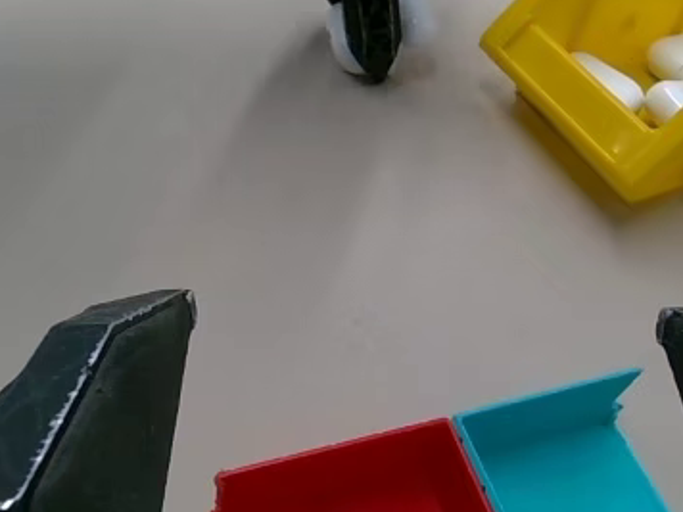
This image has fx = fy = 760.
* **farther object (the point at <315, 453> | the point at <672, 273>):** point at <672, 273>
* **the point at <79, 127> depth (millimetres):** 344
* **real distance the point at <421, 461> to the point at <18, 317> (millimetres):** 149
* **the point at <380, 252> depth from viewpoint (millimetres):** 313
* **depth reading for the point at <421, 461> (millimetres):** 229
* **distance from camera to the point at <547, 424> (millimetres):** 250
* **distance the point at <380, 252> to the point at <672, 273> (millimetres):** 129
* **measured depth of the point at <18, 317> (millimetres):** 270
